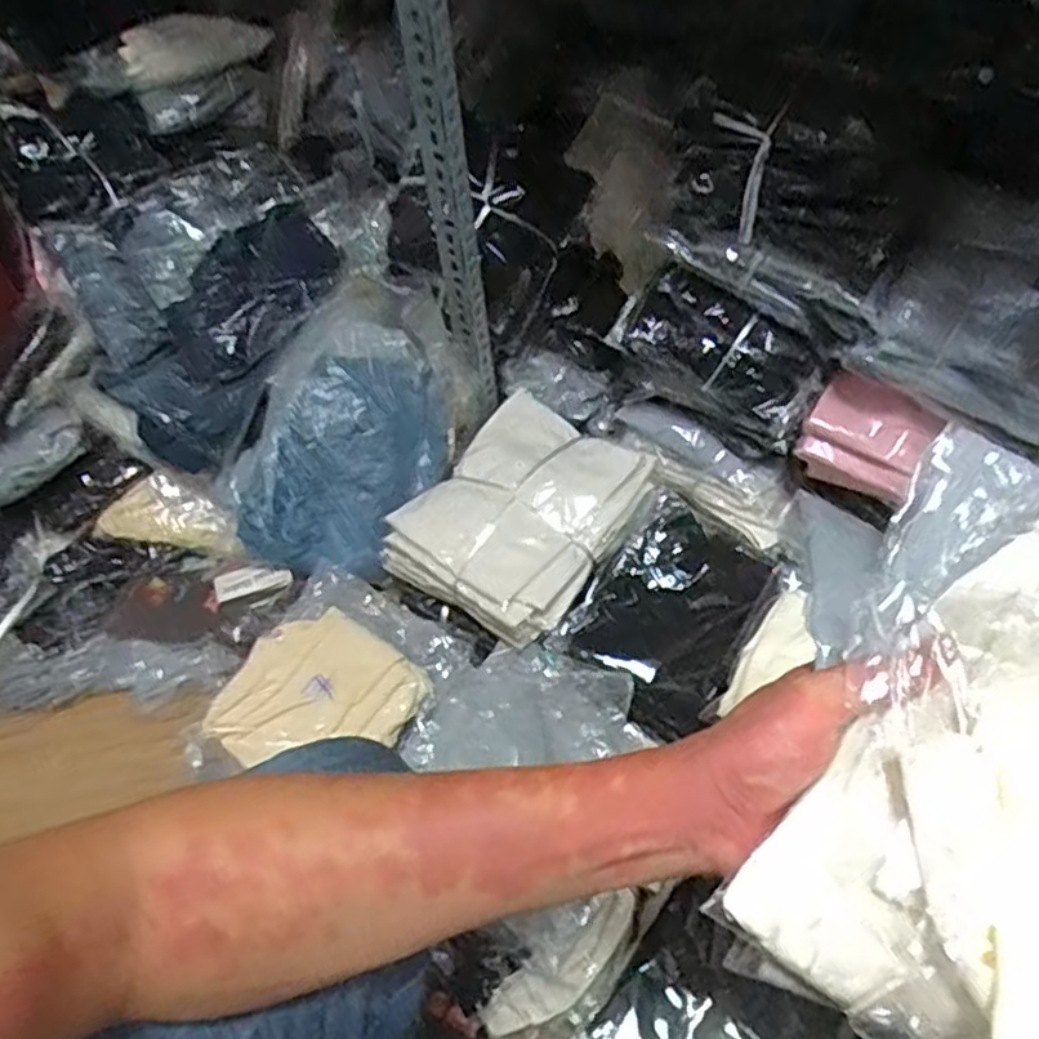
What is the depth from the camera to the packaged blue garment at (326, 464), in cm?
99.6
